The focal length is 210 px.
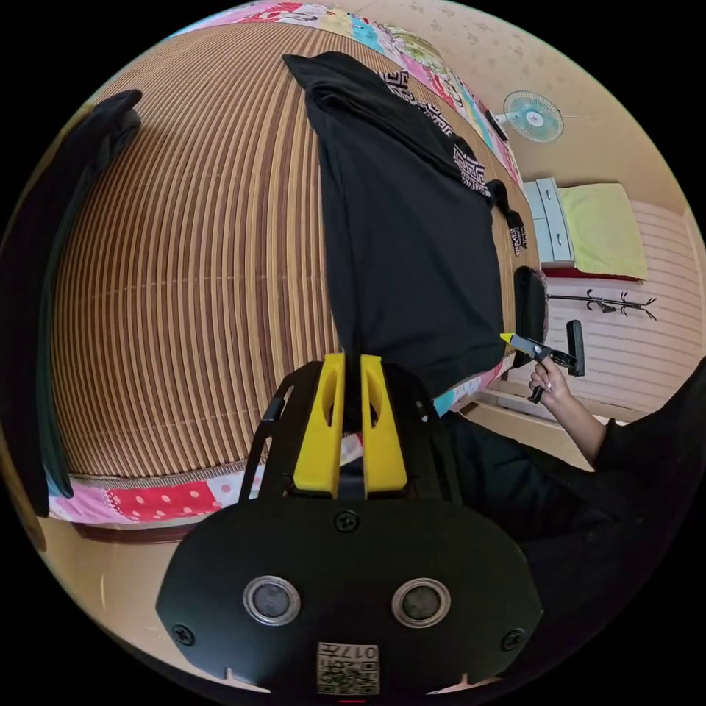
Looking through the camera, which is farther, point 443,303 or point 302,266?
point 443,303

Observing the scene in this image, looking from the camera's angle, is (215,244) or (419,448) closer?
(419,448)

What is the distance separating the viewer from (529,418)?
4.422 ft

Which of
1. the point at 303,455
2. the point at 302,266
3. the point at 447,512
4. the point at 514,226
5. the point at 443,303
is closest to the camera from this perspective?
the point at 447,512

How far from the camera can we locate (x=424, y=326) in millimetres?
242

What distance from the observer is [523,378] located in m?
2.14

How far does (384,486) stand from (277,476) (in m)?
0.04

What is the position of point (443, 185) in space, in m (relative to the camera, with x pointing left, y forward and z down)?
(-0.145, 0.254, -0.291)

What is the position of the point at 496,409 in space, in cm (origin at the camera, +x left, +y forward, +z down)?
(-123.6, 157.3, 43.7)

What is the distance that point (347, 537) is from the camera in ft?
0.14

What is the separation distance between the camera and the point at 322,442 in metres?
0.07

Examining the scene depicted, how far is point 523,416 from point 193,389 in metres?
2.05

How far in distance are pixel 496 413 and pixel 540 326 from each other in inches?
46.35

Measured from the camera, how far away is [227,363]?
0.14 metres

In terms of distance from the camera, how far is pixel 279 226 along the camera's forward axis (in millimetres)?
133

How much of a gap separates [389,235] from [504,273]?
455mm

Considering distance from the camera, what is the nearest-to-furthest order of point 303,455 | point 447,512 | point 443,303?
point 447,512 → point 303,455 → point 443,303

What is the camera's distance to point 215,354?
0.427 ft

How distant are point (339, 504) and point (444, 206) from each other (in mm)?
372

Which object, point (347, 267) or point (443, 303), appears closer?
point (347, 267)

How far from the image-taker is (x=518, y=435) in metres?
1.24

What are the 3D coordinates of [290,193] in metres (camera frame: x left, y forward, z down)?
(0.054, 0.130, -0.135)

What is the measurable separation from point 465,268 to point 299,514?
0.36 meters
